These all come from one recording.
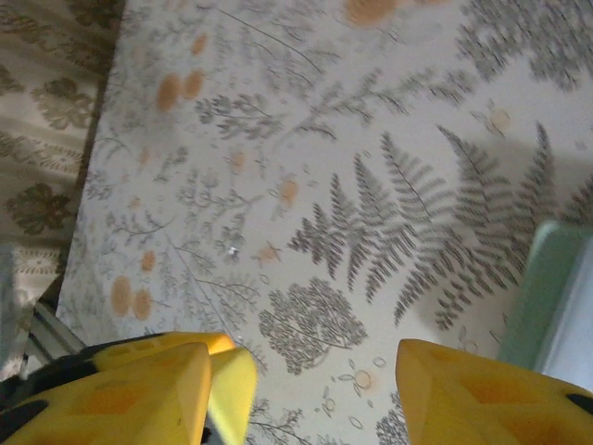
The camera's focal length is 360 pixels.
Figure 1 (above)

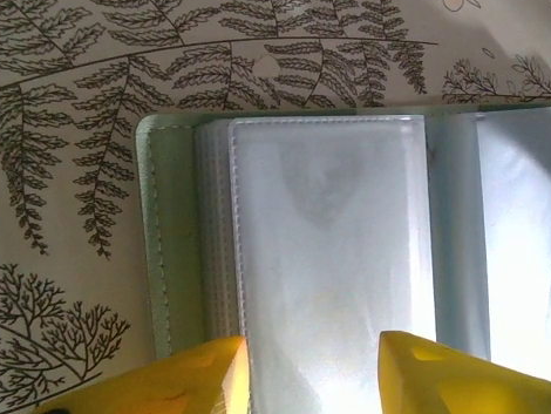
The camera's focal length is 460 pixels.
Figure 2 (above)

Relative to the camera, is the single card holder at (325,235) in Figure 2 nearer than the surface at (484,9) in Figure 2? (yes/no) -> yes
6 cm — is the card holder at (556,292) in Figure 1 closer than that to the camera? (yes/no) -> no
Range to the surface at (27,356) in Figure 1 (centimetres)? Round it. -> around 48 cm
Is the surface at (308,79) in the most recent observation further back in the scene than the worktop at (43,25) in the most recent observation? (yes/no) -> yes
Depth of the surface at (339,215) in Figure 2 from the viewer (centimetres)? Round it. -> around 11 cm
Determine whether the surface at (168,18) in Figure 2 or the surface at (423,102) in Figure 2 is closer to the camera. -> the surface at (168,18) in Figure 2
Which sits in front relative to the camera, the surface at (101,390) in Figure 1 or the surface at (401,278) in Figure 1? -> the surface at (101,390) in Figure 1
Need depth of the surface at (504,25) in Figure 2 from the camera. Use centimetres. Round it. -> around 15 cm
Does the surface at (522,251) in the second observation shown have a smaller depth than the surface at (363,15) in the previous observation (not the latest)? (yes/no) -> yes
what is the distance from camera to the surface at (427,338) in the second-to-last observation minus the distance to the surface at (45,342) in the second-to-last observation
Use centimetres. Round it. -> around -27 cm
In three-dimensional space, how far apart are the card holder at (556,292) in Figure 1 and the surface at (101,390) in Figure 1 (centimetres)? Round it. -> around 15 cm
